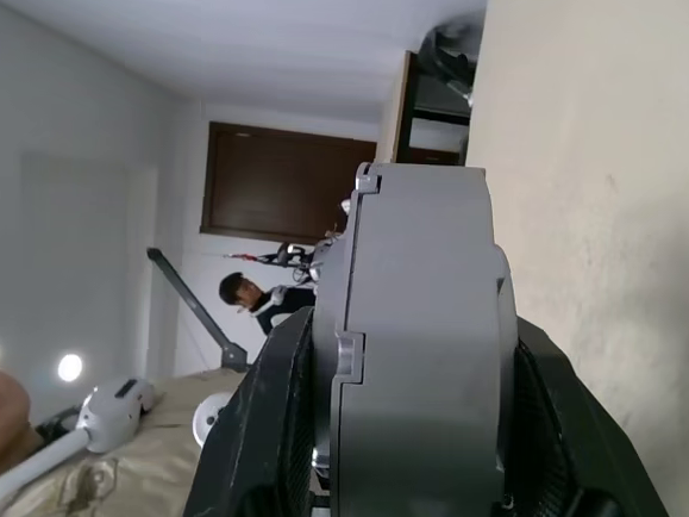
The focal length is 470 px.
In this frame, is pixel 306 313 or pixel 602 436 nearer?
pixel 602 436

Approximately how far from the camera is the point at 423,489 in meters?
0.071

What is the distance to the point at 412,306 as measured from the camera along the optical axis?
0.244 ft

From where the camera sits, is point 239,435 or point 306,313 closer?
point 239,435

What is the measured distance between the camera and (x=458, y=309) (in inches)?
2.90

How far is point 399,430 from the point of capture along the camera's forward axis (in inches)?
2.76

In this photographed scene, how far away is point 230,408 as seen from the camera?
0.221 ft

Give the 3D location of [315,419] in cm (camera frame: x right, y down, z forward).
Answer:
(-0.5, 2.6, 7.7)

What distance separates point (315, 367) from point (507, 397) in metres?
0.031

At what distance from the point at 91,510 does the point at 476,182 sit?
2.063ft

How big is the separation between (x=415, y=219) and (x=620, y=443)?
0.149 ft

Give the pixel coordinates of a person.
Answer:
(262, 300)

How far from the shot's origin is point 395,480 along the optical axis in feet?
0.232

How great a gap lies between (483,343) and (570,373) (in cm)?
1.4

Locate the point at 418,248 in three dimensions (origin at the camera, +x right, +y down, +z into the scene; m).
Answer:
(0.013, -0.002, 0.080)

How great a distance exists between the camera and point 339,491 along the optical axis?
0.072 m

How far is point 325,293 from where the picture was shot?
7.9 cm
